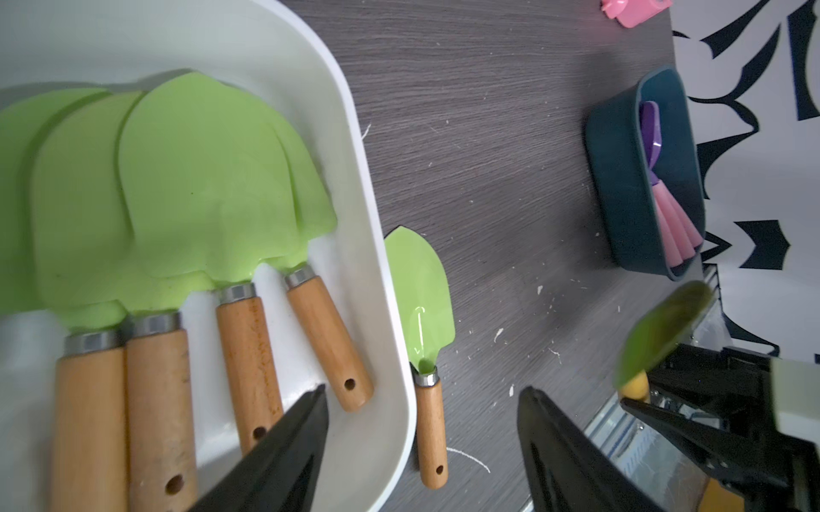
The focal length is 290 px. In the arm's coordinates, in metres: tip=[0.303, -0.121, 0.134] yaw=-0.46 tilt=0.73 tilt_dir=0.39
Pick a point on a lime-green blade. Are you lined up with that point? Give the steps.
Lime-green blade: at (417, 269)
Going straight down, the gripper lands at: (343, 346)
Offset right in the picture ~ 0.064 m
Offset up in the picture ~ 0.042 m
Picture right, in the arm's axes = (cos(yaw), sin(yaw)) = (cos(-0.46), sin(-0.46)) = (0.896, -0.444)
Picture up, in the arm's axes = (-sin(yaw), cos(yaw)) = (0.444, 0.896)
Move = offset right * picture right + offset up * picture up = 0.064 * (0.896, -0.444) + 0.042 * (0.444, 0.896) = (0.076, 0.009) m
Target = tip + move = (0.303, -0.121) + (0.076, 0.009) = (0.379, -0.112) m
Distance to move = sqrt(0.076**2 + 0.009**2) = 0.077 m
Lined up (within 0.02 m)? 0.077 >= 0.02, so no
